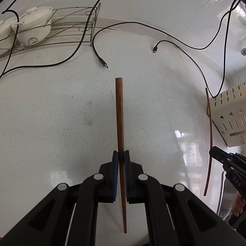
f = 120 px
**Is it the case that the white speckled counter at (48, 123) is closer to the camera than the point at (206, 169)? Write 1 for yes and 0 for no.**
1

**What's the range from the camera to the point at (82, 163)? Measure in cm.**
That's 16.1cm.

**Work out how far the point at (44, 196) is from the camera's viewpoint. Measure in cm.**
It's roughly 12.5cm from the lens.

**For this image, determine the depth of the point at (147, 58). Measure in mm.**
Roughly 258mm.

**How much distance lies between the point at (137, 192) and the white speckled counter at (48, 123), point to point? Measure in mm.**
They're about 163mm apart.

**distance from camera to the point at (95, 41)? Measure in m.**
I'd say 0.224m.

